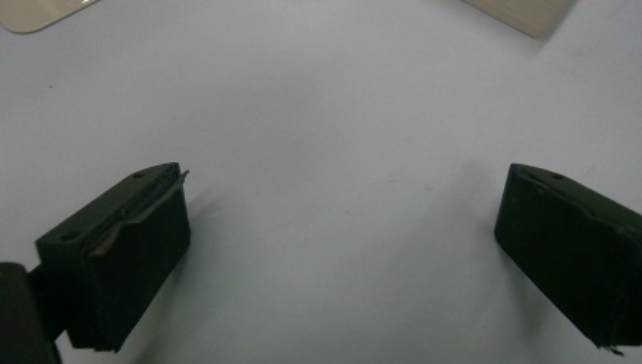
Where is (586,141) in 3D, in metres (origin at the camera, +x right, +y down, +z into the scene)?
(0.091, -0.014, 0.112)

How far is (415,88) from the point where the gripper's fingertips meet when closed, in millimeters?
44

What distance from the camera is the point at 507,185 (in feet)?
0.275

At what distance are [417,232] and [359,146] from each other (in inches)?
1.31

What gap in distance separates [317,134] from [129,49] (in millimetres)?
81

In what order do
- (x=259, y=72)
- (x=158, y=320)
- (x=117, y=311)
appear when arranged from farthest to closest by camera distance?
1. (x=259, y=72)
2. (x=158, y=320)
3. (x=117, y=311)

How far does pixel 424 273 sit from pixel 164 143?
9.2cm

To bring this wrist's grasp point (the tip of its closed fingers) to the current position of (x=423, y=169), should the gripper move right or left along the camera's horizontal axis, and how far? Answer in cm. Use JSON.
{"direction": "right", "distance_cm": 2.3}

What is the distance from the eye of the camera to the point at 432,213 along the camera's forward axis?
10.1 cm

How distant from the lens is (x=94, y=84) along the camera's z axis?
11.8cm

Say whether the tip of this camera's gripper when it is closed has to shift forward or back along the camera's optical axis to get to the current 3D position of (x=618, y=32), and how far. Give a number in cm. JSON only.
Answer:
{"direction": "forward", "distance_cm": 2.1}

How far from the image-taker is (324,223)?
99mm

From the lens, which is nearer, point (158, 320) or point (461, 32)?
point (158, 320)

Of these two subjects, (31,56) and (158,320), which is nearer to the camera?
(158,320)

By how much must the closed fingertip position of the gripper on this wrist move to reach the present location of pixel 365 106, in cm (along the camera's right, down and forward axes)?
(0.6, -2.8, 0.4)

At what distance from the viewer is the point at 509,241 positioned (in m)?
0.087

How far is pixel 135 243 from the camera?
0.214 feet

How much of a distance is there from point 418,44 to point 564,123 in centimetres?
5.9

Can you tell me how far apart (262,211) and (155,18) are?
9.4cm

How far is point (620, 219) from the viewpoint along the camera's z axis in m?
0.060

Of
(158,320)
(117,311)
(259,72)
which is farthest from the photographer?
(259,72)

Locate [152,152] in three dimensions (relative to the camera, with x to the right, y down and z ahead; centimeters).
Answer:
(-5.5, -1.0, 10.7)

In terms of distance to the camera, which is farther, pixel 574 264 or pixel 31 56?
pixel 31 56

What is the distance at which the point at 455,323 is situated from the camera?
8.9cm

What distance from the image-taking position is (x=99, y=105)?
0.374 feet

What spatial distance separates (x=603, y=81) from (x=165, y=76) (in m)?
0.163

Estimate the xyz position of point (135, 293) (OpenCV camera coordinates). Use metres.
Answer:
(-0.037, 0.022, 0.066)
